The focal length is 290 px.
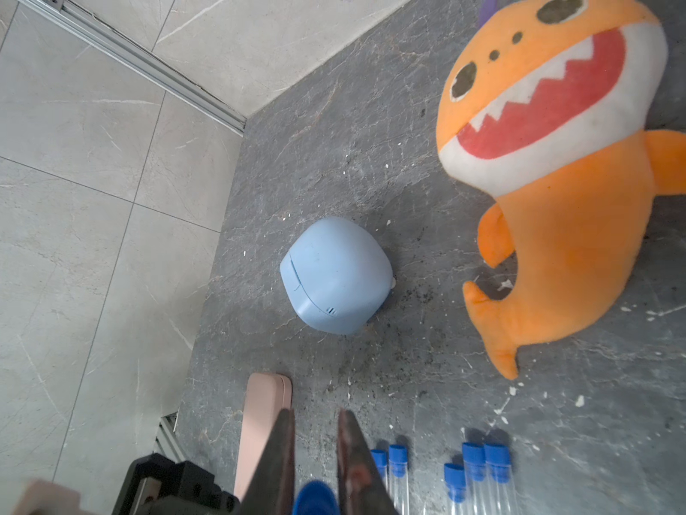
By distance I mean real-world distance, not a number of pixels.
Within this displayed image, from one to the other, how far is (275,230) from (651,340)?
44.3 centimetres

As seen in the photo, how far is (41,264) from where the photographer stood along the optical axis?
1.616 feet

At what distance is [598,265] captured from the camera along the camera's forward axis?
0.168 m

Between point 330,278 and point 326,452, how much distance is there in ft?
0.642

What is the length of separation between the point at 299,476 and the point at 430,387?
0.198m

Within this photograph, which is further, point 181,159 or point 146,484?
point 181,159

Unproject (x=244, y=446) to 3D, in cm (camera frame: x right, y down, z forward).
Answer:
(-13.1, 23.3, 36.9)

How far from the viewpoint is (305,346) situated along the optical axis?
1.243 feet

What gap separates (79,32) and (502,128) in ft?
2.575

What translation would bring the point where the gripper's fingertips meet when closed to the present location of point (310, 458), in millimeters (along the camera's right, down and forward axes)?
(-1, -5, -25)

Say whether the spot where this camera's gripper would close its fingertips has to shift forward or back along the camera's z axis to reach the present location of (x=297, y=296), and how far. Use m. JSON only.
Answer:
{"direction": "forward", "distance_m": 0.167}

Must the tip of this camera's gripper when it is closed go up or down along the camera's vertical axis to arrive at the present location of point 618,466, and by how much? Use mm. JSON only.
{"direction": "down", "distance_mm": 62}

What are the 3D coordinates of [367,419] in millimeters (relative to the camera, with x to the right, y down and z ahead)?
(23, 152, 294)

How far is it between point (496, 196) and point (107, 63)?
77.7 centimetres

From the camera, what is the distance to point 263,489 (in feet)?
0.197

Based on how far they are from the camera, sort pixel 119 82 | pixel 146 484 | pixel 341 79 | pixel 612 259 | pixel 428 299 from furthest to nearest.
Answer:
pixel 119 82, pixel 341 79, pixel 428 299, pixel 612 259, pixel 146 484

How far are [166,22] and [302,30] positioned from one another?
272 millimetres

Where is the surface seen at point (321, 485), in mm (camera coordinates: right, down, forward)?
(-5, 50, 67)

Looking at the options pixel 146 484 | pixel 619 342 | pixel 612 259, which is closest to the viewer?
pixel 146 484

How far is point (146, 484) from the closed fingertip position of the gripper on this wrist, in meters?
0.116

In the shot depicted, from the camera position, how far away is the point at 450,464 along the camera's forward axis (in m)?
0.231

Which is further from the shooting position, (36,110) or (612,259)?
(36,110)

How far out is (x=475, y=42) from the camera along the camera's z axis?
205mm

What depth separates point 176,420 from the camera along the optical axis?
600 mm

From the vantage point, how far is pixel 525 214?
18.8 cm

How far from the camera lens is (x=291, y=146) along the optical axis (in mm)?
531
